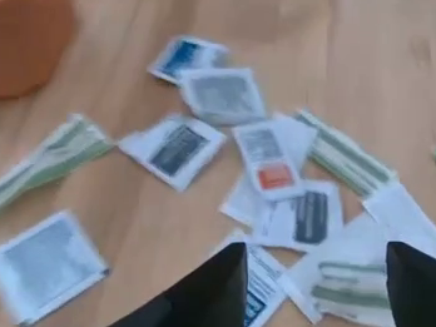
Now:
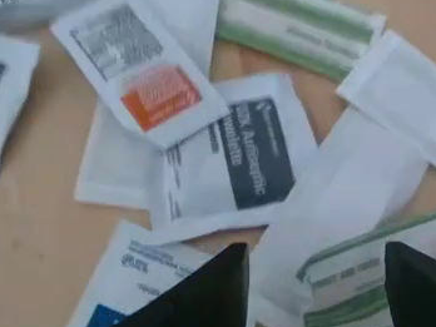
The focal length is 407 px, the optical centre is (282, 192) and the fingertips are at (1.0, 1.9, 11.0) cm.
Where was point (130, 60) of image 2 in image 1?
[266, 156]
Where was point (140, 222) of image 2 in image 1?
[246, 231]
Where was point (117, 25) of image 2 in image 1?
[264, 138]
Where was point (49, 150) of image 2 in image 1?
[213, 184]
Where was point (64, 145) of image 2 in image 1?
[221, 184]
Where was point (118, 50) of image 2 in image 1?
[261, 149]
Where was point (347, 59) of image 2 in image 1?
[371, 187]
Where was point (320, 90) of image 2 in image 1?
[352, 198]
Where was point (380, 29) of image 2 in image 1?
[392, 178]
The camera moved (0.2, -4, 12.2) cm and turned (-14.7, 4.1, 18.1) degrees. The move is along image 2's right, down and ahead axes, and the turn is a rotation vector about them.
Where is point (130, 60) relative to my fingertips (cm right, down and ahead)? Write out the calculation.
Same point in image 1: (266, 156)
Lens distortion: small
Corrected for the turn = (266, 156) rotated by (14.7, -4.1, -18.1) degrees = (207, 59)
Parallax in x = 207 - 130 = 77 px
Pixels from centre = 207 - 282 = -75 px
Depth = (focal length * move right - pixels from centre * move ahead) / parallax = (407 * 0.2 - (-75) * 12.2) / 77 = (81.4 - (-915)) / 77 = 996.4 / 77 = 12.9 cm
Right of the camera = (x - centre x) * depth / focal length = (130 - 282) * 12.9 / 407 = -4.8 cm
Down from the camera = (y - centre y) * depth / focal length = (60 - 192) * 12.9 / 407 = -4.2 cm
From the fingertips = (right, down, depth) - fingertips = (-4.8, -4.2, 12.9) - (1.0, 1.9, 11.0) = (-5.8, -6.1, 1.9) cm
Would the fingertips close on that exact spot? no
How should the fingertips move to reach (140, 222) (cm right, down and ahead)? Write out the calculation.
Same point in image 1: (246, 231)
Lens distortion: small
Corrected for the turn = (246, 231) rotated by (14.7, -4.1, -18.1) degrees = (214, 142)
Parallax in y = 142 - 222 = -80 px
Pixels from centre = 142 - 192 = -50 px
Depth = (focal length * move down - pixels from centre * move ahead) / parallax = (407 * (-4) - (-50) * 12.2) / (-80) = (-1628 - (-610)) / (-80) = -1018 / (-80) = 12.7 cm
Right of the camera = (x - centre x) * depth / focal length = (140 - 282) * 12.7 / 407 = -4.4 cm
Down from the camera = (y - centre y) * depth / focal length = (222 - 192) * 12.7 / 407 = 0.9 cm
From the fingertips = (right, down, depth) - fingertips = (-4.4, 0.9, 12.7) - (1.0, 1.9, 11.0) = (-5.4, -1.0, 1.7) cm
Would the fingertips close on that exact spot? no
